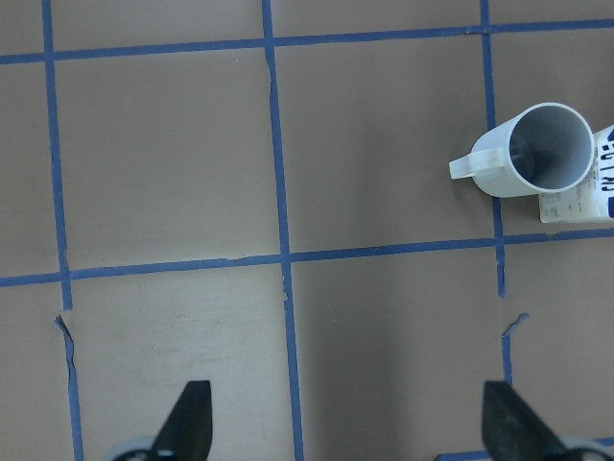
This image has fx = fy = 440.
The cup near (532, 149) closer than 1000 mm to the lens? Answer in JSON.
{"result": true}
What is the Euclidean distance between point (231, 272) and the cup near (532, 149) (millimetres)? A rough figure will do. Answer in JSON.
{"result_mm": 357}
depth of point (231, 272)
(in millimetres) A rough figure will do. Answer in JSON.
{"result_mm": 488}
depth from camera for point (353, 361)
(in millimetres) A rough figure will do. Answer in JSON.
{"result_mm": 493}
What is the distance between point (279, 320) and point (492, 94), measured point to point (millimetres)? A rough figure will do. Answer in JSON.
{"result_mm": 347}
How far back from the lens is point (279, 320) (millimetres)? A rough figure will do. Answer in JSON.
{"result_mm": 490}
